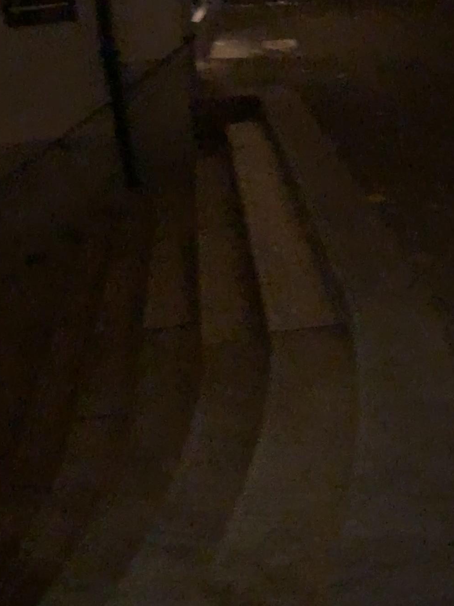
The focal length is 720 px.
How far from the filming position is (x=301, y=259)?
3.59m

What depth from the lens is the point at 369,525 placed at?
180 centimetres

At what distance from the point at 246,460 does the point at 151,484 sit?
17.3 inches

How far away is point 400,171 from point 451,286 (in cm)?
151

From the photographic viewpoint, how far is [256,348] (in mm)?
3235

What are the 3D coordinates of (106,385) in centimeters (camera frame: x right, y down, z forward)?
(-63, 43, 376)

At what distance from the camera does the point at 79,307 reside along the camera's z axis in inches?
189

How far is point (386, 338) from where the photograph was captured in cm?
257

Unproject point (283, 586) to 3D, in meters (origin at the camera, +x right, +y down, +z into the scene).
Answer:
(0.15, 0.72, 1.84)

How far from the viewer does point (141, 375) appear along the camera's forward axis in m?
3.60

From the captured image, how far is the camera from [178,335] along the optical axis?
146 inches

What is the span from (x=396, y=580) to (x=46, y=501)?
6.33 ft

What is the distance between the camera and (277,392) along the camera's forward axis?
9.25 feet

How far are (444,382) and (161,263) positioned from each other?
266 centimetres

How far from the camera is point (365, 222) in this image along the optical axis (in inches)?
140

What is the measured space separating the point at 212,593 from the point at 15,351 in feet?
10.7

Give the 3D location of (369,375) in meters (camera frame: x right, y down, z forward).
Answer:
(0.46, 0.24, 2.36)
